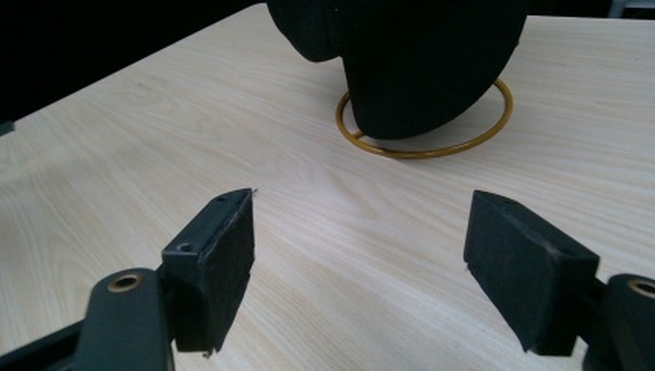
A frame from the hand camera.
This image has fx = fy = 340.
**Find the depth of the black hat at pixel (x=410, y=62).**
Roughly 206 mm.

